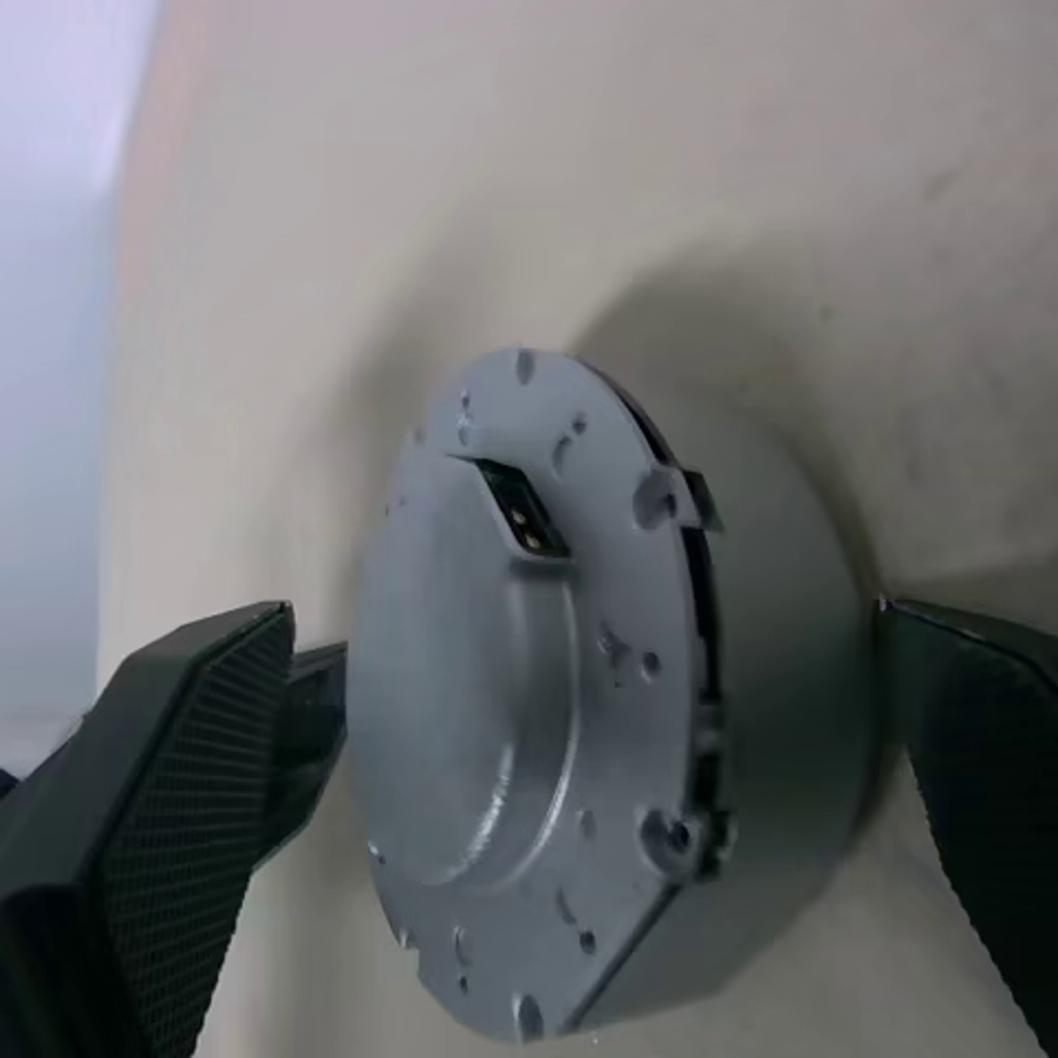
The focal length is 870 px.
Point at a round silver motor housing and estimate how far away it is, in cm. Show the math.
Location: (611, 695)
Edges: (587, 366), (630, 1015)
Span in the image = √((630 − 587)² + (1015 − 366)²) = 650 px
True span ≈ 7.3 cm
Depth = focal length × true span / span in the image = 870 × 7.3 / 650 = 9.8 cm
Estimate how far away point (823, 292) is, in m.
0.111
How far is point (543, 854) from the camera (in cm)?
9.7
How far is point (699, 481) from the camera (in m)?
0.086
